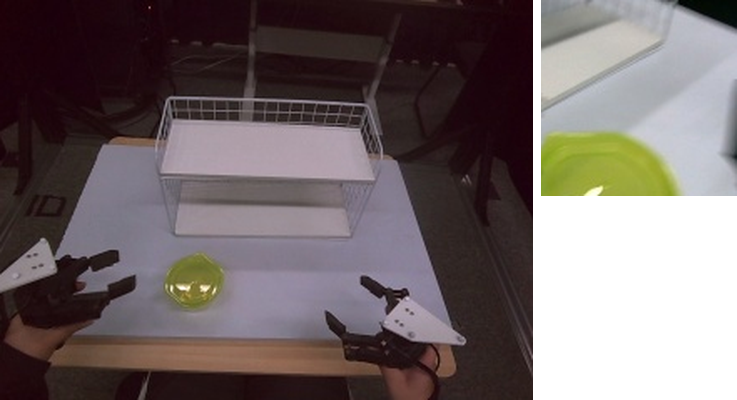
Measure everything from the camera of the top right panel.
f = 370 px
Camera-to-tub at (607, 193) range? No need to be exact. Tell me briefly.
The camera is 251 mm from the tub at (607, 193).
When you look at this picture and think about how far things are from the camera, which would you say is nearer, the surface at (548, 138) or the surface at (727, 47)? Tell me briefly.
The surface at (548, 138) is closest.
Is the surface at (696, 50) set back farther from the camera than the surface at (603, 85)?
Yes
